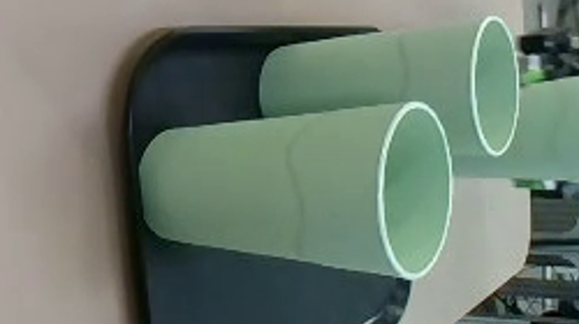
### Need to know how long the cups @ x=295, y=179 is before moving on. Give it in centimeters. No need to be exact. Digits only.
17

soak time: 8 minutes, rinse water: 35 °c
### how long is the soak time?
8 minutes

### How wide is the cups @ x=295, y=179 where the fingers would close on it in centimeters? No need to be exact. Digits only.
7

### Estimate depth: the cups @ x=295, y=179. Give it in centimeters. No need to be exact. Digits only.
40

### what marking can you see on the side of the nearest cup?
it has a faint wavy line running across its side.

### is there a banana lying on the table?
no, there's no banana in view.

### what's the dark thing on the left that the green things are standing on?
a black tray

